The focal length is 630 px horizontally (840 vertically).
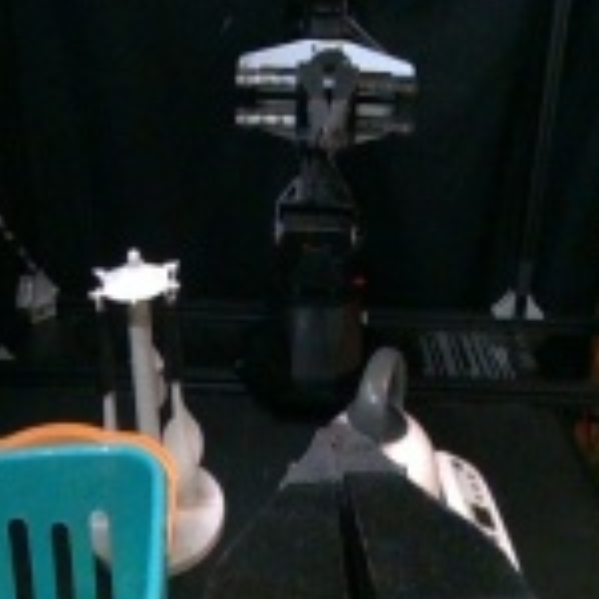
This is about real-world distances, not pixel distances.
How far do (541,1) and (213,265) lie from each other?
50.4 centimetres

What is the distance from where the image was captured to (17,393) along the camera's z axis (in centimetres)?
74.7

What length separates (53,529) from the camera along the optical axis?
0.46m

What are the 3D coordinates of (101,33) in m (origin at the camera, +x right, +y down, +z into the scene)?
(-0.257, -0.258, 0.836)

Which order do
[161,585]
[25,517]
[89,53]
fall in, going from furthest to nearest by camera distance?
[89,53], [25,517], [161,585]

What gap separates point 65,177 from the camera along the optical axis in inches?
34.92

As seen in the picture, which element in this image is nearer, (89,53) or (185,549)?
(185,549)

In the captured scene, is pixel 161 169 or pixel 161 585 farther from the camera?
pixel 161 169

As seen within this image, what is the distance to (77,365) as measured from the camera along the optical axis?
31.30 inches

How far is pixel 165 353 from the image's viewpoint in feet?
1.77

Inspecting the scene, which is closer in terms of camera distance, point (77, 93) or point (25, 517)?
point (25, 517)

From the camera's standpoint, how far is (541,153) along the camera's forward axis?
2.768 ft

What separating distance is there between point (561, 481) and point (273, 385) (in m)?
0.33

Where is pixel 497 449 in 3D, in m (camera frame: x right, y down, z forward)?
(0.216, 0.123, 0.675)

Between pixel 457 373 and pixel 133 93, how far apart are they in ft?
1.67

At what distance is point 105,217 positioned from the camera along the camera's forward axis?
90.7 cm

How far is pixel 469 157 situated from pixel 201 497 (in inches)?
19.75

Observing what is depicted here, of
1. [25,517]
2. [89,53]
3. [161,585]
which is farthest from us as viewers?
[89,53]

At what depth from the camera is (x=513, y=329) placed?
0.88 metres

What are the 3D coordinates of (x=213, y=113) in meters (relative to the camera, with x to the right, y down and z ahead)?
(-0.115, -0.186, 0.861)

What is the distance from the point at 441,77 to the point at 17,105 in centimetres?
56.0

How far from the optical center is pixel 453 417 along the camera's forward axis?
719mm

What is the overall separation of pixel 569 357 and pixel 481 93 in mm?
304
